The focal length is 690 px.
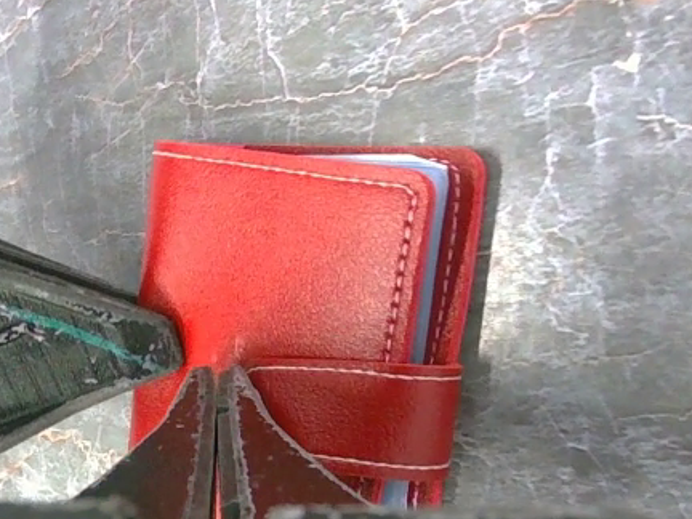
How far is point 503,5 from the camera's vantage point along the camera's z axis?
13.6cm

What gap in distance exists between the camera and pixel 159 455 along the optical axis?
9.0cm

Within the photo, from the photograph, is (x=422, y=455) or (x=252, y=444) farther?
(x=422, y=455)

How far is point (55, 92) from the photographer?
20.4 centimetres

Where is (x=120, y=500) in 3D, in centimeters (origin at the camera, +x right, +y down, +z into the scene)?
(-2.5, 2.7, 7.4)

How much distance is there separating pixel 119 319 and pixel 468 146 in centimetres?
8.2

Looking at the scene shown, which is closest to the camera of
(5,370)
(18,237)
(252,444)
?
(252,444)

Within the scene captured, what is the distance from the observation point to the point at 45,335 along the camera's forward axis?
14.5 centimetres

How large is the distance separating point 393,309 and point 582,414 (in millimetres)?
37

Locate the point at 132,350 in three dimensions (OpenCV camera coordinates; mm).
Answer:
(-49, 21, 153)

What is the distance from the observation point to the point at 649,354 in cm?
12.4

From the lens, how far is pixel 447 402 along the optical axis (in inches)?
5.22

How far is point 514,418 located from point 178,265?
0.08 metres

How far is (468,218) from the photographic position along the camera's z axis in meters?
0.13

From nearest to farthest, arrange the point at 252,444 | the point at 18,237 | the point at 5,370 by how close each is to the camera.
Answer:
the point at 252,444 → the point at 5,370 → the point at 18,237

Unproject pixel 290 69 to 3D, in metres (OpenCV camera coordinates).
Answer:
(-0.013, -0.043, 0.160)

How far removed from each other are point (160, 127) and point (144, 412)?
0.247 ft

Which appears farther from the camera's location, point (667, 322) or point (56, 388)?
point (56, 388)

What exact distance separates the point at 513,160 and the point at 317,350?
0.168 ft

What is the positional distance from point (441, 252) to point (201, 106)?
77 mm

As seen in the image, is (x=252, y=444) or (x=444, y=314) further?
(x=444, y=314)

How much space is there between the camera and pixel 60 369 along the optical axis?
148mm

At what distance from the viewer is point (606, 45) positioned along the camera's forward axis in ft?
0.42
